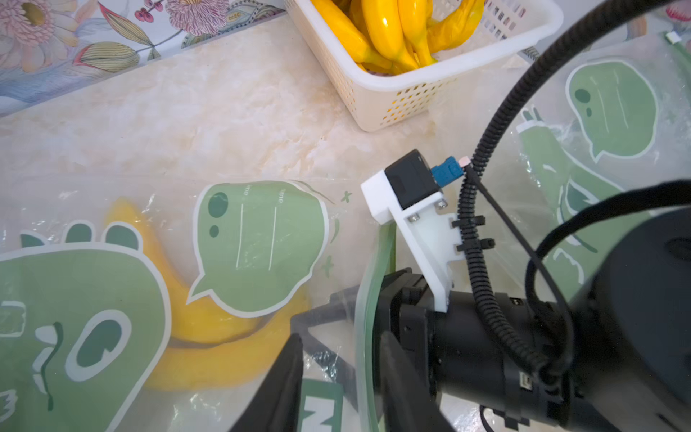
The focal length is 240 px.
How far is the surface at (116,42) to the surface at (396,122), in meters? Roughly is fine. Just the number.
=> 0.40
Please report the distance between the lens and the surface at (385,132). Answer in meters. Roughly is fine. Just the number.
=> 0.32
Is a banana in the frame? Write 1 for yes and 0 for no.
=> 1
